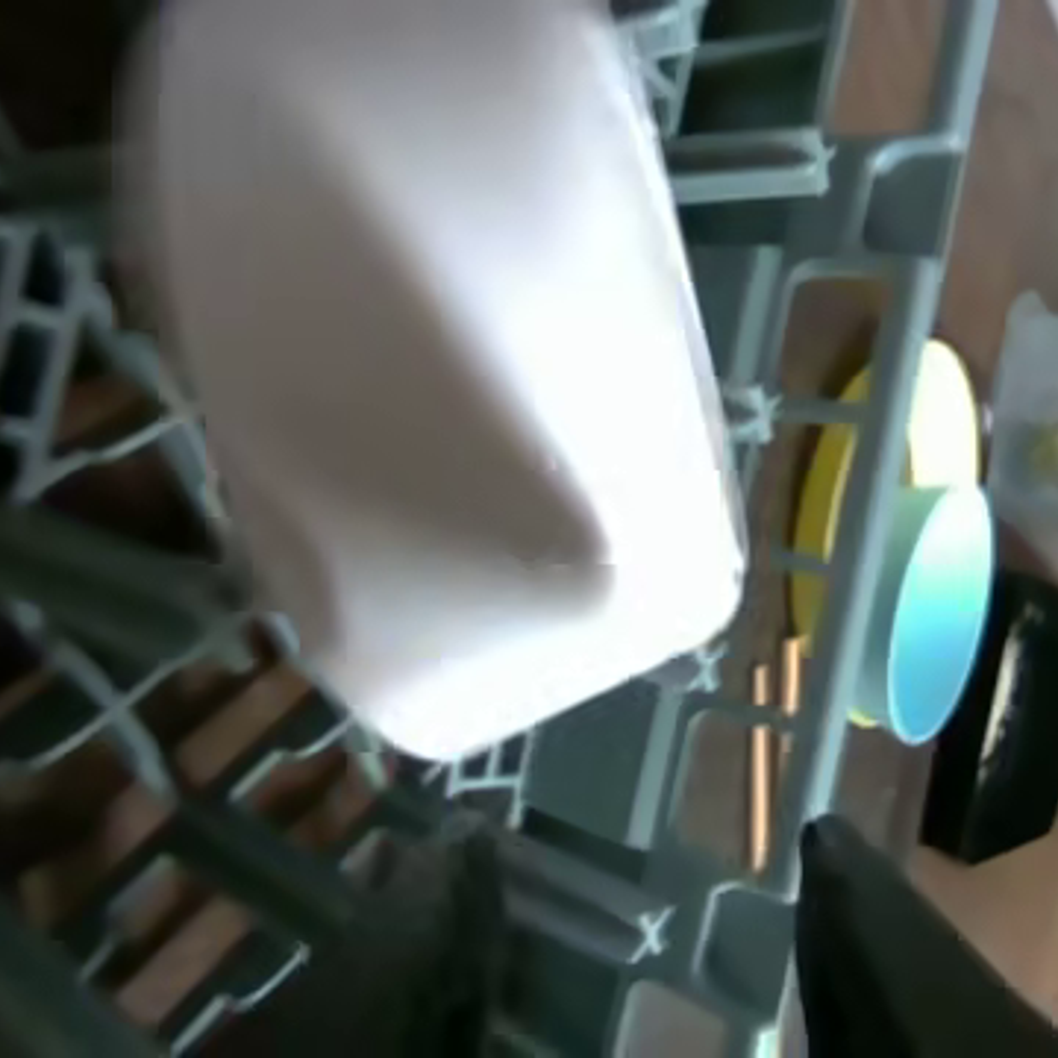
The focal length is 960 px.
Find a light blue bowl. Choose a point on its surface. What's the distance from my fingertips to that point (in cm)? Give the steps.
Where the fingertips would meet: at (626, 868), depth ~ 9.5 cm
Light blue bowl: at (918, 677), depth ~ 46.5 cm
Forward = object depth - fingertip depth = 46.5 - 9.5 = 37.0 cm
Right of the fingertips ~ 13.8 cm
Down from the fingertips ~ 3.8 cm
Total distance = sqrt(forward**2 + right**2 + down**2) = sqrt(37.0**2 + 13.8**2 + 3.8**2) = 39.7 cm
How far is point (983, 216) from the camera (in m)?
0.55
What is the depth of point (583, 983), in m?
0.25
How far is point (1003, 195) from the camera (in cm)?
57.2
